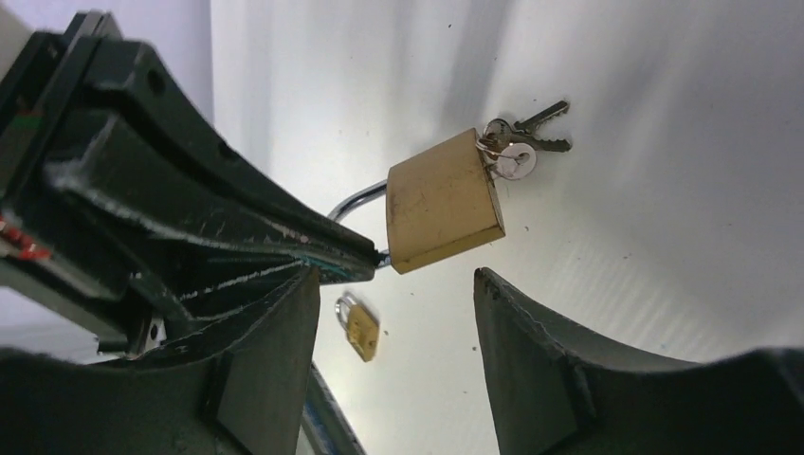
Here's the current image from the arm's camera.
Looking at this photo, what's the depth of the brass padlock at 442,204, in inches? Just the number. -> 7.0
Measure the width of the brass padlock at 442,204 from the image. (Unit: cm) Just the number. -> 5.0
